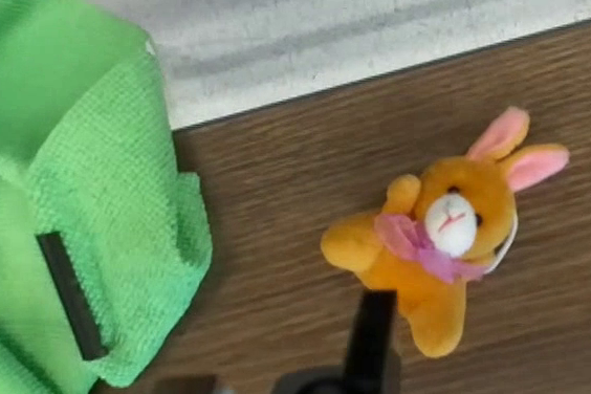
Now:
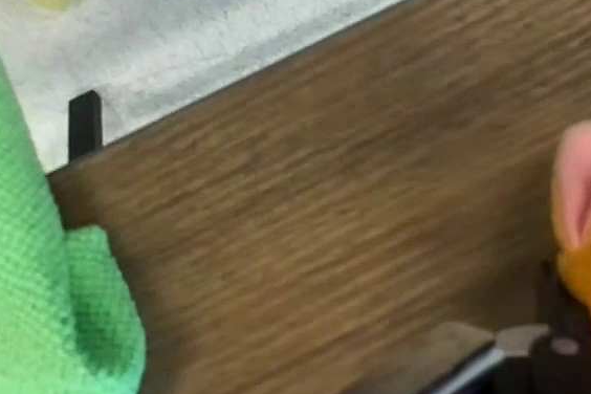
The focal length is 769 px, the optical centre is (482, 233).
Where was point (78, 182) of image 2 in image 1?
[188, 142]
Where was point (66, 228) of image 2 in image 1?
[179, 171]
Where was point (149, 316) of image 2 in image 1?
[216, 236]
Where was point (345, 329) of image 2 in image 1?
[339, 270]
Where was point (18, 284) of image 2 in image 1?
[146, 199]
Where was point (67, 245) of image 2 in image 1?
[179, 181]
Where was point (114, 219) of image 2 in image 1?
[205, 170]
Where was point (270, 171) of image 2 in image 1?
[313, 159]
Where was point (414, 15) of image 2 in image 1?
[422, 80]
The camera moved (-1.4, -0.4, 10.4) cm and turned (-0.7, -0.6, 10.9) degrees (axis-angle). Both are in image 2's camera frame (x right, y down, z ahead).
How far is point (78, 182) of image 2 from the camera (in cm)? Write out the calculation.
In image 1: (188, 142)
Lens distortion: small
Without the rotation = (188, 142) rotated by (0.7, 0.6, -10.9) degrees = (184, 189)
Parallax in x = 184 - 78 = 106 px
Pixels from centre = 184 - 482 = -298 px
Depth = (focal length * move right - pixels from centre * move ahead) / parallax = (769 * (-1.4) - (-298) * 10.4) / 106 = (-1076.6 - (-3099.2)) / 106 = 2022.6 / 106 = 19.1 cm
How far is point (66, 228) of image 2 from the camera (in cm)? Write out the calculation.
In image 1: (179, 171)
Lens distortion: small
Without the rotation = (179, 171) rotated by (0.7, 0.6, -10.9) degrees = (181, 219)
Parallax in x = 181 - 66 = 115 px
Pixels from centre = 181 - 482 = -301 px
Depth = (focal length * move right - pixels from centre * move ahead) / parallax = (769 * (-1.4) - (-301) * 10.4) / 115 = (-1076.6 - (-3130.4)) / 115 = 2053.8 / 115 = 17.9 cm
